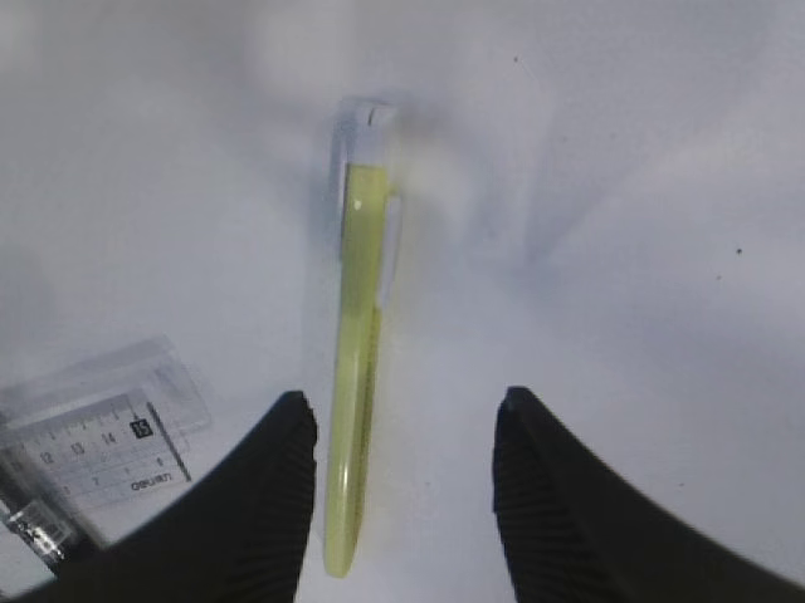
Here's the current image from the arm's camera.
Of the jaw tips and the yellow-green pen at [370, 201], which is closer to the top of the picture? the yellow-green pen at [370, 201]
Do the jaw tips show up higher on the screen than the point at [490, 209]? no
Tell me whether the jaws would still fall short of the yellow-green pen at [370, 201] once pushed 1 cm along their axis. yes
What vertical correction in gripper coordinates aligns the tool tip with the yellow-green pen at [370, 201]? 3.3 cm up
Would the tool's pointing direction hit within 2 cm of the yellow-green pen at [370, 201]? no
